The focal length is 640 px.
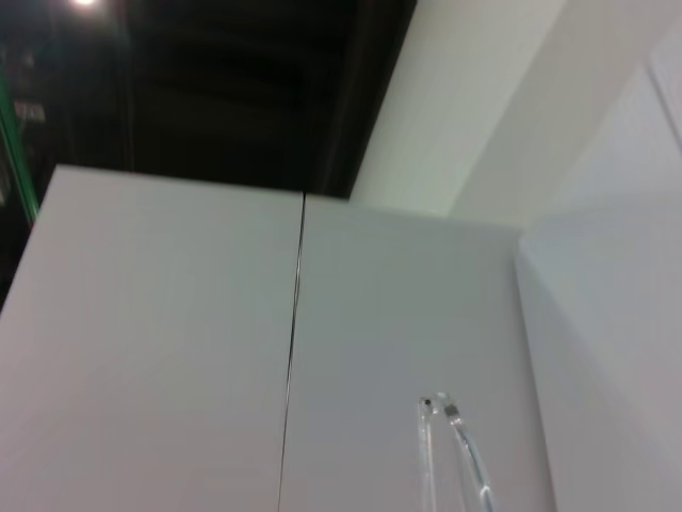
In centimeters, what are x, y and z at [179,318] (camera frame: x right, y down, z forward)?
(-22.5, 8.1, 86.5)

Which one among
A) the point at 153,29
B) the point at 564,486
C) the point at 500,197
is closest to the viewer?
the point at 564,486

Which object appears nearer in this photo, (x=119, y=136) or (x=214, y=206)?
(x=214, y=206)

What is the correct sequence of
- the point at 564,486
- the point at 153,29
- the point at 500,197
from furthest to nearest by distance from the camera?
1. the point at 153,29
2. the point at 500,197
3. the point at 564,486

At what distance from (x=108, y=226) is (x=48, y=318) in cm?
15.2

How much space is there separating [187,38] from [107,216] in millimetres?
3036

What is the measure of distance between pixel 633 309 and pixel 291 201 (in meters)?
0.507

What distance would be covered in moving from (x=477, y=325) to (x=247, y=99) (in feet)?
10.944

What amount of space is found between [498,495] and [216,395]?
0.375 metres

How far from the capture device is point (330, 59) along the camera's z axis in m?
3.846

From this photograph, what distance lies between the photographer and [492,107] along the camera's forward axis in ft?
4.967

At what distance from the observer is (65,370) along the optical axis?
809 mm

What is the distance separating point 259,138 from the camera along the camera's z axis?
4.186 meters

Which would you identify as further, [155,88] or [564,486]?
[155,88]

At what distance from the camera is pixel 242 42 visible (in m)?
3.718

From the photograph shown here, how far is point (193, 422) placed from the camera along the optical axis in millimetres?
803

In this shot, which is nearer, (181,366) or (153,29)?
(181,366)

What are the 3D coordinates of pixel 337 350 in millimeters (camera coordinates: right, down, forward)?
(-15, 126, 876)

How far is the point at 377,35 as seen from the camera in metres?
2.543

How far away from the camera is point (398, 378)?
87.0 centimetres

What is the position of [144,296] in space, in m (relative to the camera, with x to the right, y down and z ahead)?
(-0.274, 0.052, 0.872)

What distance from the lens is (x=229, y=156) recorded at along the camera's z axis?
4268 millimetres

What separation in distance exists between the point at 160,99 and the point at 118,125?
32.2 centimetres
